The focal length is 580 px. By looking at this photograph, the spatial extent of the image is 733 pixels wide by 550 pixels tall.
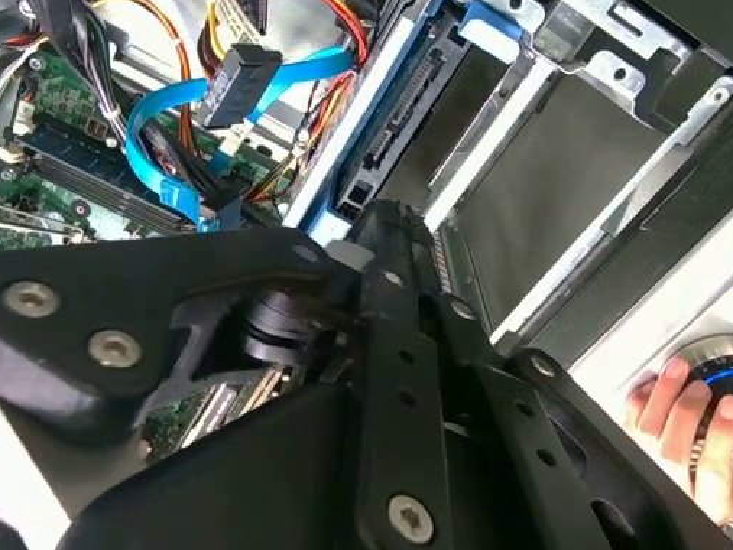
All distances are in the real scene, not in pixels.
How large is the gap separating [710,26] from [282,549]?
0.489 feet

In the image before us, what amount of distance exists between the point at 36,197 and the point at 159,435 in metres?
0.195

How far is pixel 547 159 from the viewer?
270 millimetres

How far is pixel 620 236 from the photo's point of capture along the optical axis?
0.171 m

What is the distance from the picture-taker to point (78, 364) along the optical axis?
2.57 inches

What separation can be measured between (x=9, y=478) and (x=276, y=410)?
0.032m

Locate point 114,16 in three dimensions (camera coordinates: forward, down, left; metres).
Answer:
(0.291, -0.134, 0.130)

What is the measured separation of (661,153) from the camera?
6.34 inches

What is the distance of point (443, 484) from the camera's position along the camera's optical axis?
70mm

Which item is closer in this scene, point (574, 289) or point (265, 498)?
point (265, 498)

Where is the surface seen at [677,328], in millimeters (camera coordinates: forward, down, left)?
(405, 37, -217)

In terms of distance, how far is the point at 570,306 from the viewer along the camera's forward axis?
18.2cm

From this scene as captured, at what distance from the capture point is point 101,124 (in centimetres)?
30.5

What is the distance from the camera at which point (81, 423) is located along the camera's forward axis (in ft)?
0.214

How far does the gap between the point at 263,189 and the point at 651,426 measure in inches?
12.53

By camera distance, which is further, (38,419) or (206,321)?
(206,321)

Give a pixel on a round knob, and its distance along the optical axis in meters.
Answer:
[730, 368], 0.390 meters

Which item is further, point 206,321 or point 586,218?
point 586,218
